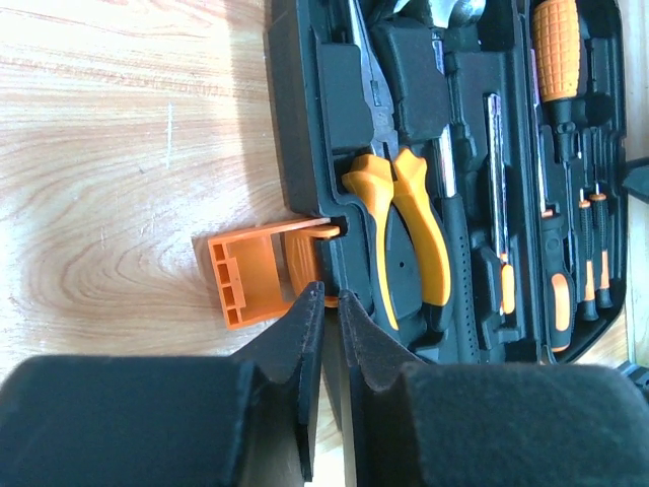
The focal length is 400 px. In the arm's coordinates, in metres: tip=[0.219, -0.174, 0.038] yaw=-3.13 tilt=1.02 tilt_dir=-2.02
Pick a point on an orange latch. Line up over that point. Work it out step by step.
Orange latch: at (244, 263)
Where the gripper would land: (293, 289)
Offset right in the picture ~ -0.024 m
Offset up in the picture ~ 0.011 m
Picture right, in the arm's axes = (cos(yaw), sin(yaw)) = (cos(-3.13), sin(-3.13)) = (-1.000, -0.012)
Picture up, in the arm's axes = (-sin(yaw), cos(yaw)) = (0.012, -1.000)
Move = offset right * picture right + offset up * picture up = -0.024 * (-1.000, -0.012) + 0.011 * (0.012, -1.000) = (0.024, -0.011) m
Goal = tip + move = (0.219, -0.174) + (0.024, -0.011) = (0.243, -0.185) m
Distance to move = sqrt(0.024**2 + (-0.011)**2) = 0.026 m
Lined up before moving (within 0.02 m)? 0.026 >= 0.02, so no
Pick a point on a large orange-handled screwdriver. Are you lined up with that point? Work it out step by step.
Large orange-handled screwdriver: at (555, 22)
Where the gripper would land: (293, 289)
Offset right in the picture ~ 0.171 m
Offset up in the picture ~ 0.165 m
Picture right, in the arm's axes = (cos(yaw), sin(yaw)) = (cos(-3.13), sin(-3.13)) = (-1.000, -0.012)
Picture up, in the arm's axes = (-sin(yaw), cos(yaw)) = (0.012, -1.000)
Move = offset right * picture right + offset up * picture up = 0.171 * (-1.000, -0.012) + 0.165 * (0.012, -1.000) = (-0.169, -0.167) m
Goal = tip + move = (0.219, -0.174) + (-0.169, -0.167) = (0.050, -0.341) m
Distance to move = sqrt((-0.169)**2 + (-0.167)**2) = 0.238 m
Lined up (within 0.02 m)? 0.238 >= 0.02, so no
